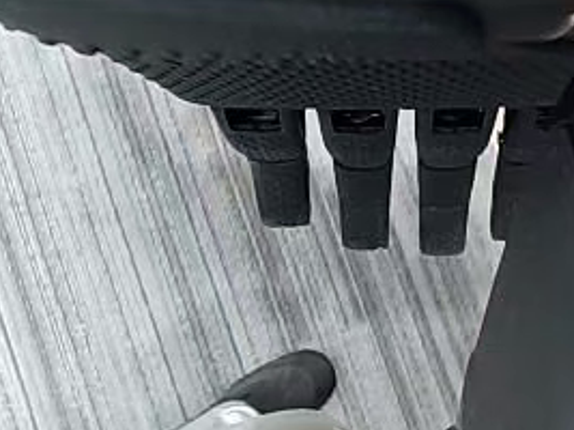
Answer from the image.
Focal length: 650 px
the surface at x=310, y=80 distance from the surface at x=334, y=370 - 590mm
the surface at x=155, y=39 observed depth - 72mm
the surface at x=310, y=80 distance to camera - 99mm
more distant of the surface at x=375, y=385 / the surface at x=469, y=151 - the surface at x=375, y=385
the surface at x=334, y=370 depth estimate - 660mm
line length the surface at x=375, y=385 to the surface at x=69, y=175 - 368mm
the surface at x=50, y=250 depth - 679mm
